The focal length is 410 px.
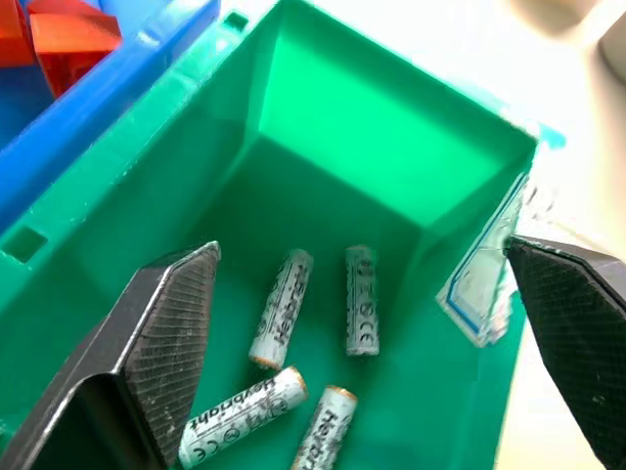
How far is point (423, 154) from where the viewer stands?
0.18 meters

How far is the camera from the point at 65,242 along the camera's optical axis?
0.10 meters

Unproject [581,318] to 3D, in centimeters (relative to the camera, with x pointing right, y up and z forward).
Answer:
(4.7, -1.5, 7.0)

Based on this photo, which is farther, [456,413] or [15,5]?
[15,5]

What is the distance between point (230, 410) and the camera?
0.515 ft

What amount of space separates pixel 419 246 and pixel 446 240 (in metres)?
0.02

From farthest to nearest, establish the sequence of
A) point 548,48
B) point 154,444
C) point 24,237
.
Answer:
point 548,48
point 24,237
point 154,444

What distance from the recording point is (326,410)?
0.17 m

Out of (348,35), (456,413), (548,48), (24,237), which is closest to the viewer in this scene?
(24,237)

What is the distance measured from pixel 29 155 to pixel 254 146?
4.80 inches

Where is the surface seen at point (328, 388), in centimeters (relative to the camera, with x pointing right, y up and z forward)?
(0.7, -6.6, 17.5)

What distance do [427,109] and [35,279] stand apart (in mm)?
146

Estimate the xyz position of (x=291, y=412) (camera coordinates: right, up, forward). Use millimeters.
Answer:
(-10, -78, 177)

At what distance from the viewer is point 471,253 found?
158mm

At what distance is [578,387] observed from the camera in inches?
2.85

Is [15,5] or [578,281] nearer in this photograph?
[578,281]

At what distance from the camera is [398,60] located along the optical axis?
155mm

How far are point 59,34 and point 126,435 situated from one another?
0.586ft

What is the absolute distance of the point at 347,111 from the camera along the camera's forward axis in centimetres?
18.5

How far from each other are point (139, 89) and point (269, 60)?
0.07m

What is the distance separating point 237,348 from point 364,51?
5.32 inches

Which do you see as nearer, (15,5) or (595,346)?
(595,346)

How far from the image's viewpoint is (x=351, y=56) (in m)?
0.16
